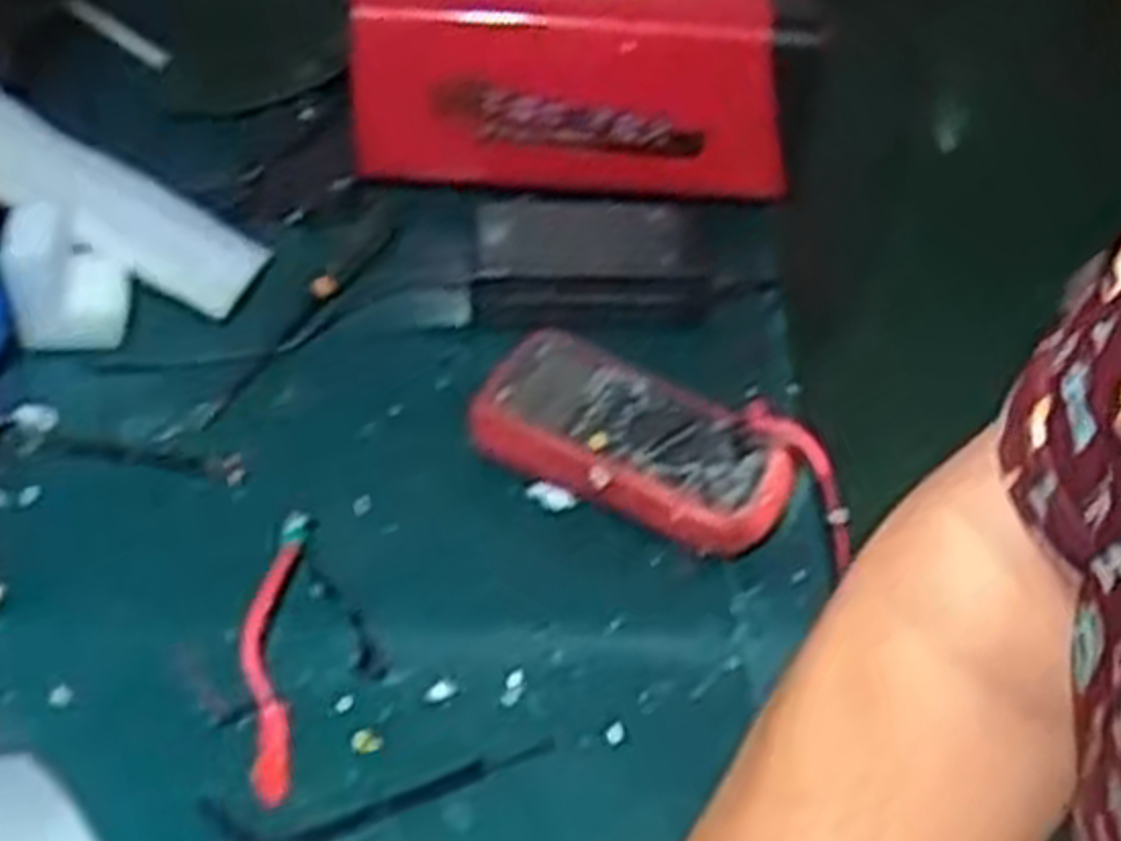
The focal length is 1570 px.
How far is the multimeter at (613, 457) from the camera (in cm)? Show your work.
Endpoints: (486, 377), (782, 519)
Real size ≈ 18.8 cm
Apparent size = √((782 - 486)² + (519 - 377)²) = 328 px
Depth = focal length × real size / apparent size = 1570 × 18.8 / 328 = 90.0 cm
